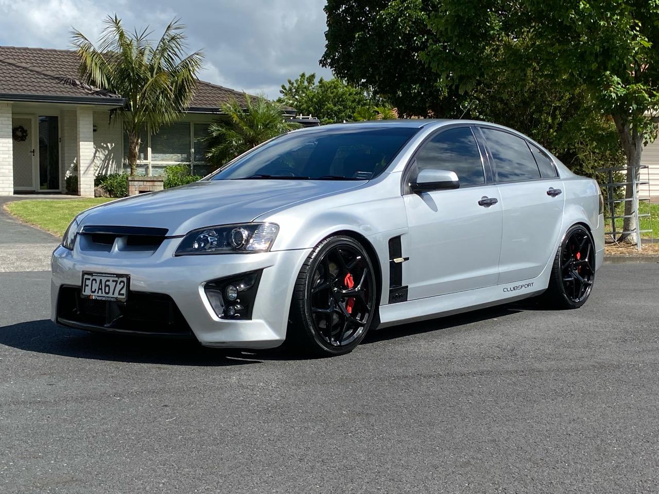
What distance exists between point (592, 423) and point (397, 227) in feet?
6.72

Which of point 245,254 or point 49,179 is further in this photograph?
point 49,179

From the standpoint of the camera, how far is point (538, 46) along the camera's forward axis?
1324 cm

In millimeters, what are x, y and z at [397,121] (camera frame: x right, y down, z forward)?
(517, -961, 6734)

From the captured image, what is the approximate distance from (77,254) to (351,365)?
178cm

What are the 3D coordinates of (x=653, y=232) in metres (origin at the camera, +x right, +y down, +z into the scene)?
(6.23, -0.28, 17.00)

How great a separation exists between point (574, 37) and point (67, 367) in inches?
396

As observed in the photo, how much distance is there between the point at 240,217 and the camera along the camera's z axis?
16.6ft

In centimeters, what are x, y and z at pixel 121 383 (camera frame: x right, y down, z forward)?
(-110, 72, 468)

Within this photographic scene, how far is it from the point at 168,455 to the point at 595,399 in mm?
2249

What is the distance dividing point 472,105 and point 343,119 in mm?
48999

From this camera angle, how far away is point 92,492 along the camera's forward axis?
10.2ft

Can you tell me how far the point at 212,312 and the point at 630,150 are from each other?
35.4 ft

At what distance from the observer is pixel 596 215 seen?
7844mm

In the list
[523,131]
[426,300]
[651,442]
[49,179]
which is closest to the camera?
[651,442]

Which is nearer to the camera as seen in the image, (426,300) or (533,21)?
(426,300)

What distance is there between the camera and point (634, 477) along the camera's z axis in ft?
11.0

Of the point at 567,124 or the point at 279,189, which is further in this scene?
the point at 567,124

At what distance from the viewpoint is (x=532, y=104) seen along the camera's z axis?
1956cm

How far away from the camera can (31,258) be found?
11.4m

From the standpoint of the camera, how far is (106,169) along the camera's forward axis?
26.8 metres

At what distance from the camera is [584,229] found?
7523 mm

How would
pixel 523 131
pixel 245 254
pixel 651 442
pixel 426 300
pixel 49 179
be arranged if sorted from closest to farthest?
1. pixel 651 442
2. pixel 245 254
3. pixel 426 300
4. pixel 523 131
5. pixel 49 179
